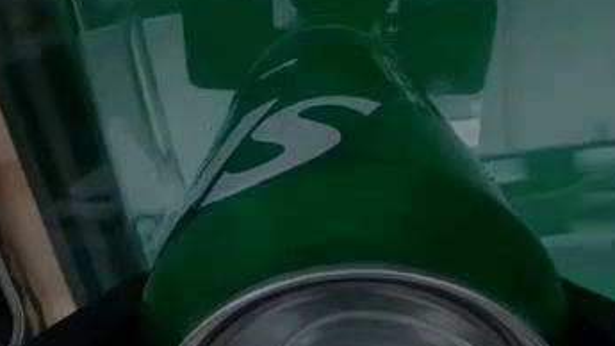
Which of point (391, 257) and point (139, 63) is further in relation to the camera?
point (139, 63)

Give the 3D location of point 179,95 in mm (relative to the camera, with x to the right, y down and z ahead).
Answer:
(-45, -27, 198)

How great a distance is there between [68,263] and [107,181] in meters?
0.033

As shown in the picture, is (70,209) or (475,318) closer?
(475,318)

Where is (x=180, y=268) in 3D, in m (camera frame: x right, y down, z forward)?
(-0.017, 0.013, 0.074)

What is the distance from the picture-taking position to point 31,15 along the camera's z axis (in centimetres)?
18.8

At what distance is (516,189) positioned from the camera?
0.205m

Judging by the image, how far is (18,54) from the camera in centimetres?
18.8

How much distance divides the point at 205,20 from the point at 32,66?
0.061 metres

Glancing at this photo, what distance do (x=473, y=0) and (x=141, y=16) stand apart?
10.6cm

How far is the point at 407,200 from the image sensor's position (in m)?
0.072

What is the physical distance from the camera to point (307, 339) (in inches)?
2.73

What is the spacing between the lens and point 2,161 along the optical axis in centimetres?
20.5

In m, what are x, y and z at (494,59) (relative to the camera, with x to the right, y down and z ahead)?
(0.060, -0.036, 0.190)

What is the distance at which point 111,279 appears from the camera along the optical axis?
8.09 inches

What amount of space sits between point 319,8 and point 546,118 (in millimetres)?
83

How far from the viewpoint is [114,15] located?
18.9cm

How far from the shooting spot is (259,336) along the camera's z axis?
69mm

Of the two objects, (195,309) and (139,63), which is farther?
(139,63)

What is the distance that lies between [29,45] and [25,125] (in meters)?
0.027

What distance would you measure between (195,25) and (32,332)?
14.2 centimetres
